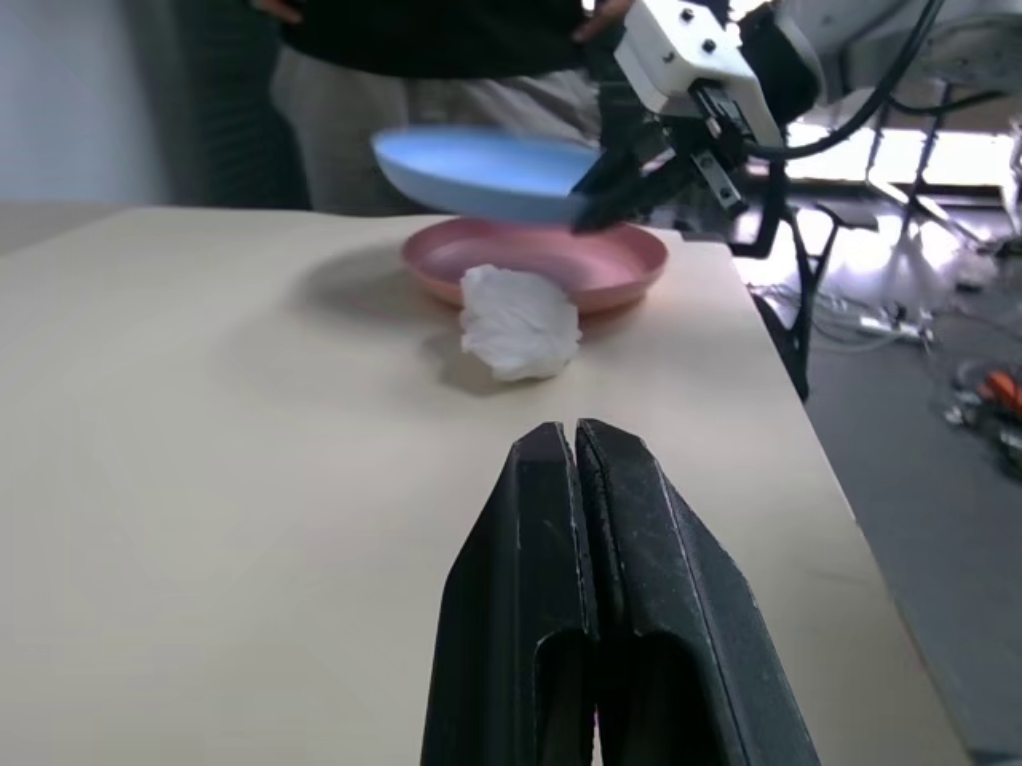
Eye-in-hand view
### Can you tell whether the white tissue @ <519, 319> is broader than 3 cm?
yep

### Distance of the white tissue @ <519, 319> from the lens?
31.3 cm.

